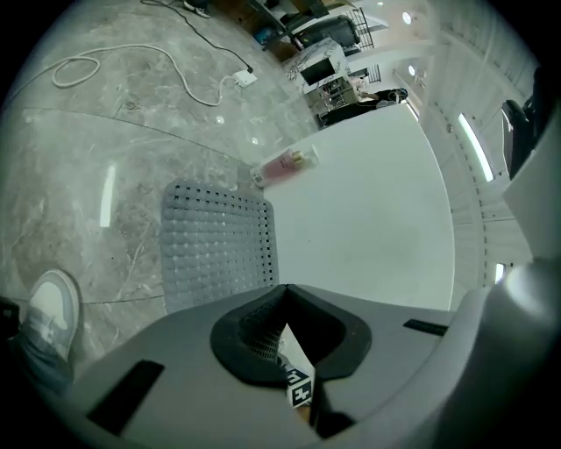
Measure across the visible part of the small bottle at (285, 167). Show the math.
True size ~ 7.2 cm
Opposite edges: (280, 155), (289, 175)
Size in pixels = sqrt((289 - 280)**2 + (175 - 155)**2) = 22 px
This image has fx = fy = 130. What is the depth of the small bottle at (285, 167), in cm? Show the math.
Distance = focal length * true size / size in pixels = 130 * 7.2 / 22 = 42.5 cm
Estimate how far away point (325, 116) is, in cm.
198.9
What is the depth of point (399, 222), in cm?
26.3
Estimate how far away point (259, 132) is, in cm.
56.4
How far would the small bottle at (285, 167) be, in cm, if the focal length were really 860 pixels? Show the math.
Distance = focal length * true size / size in pixels = 860 * 7.2 / 22 = 281.5 cm
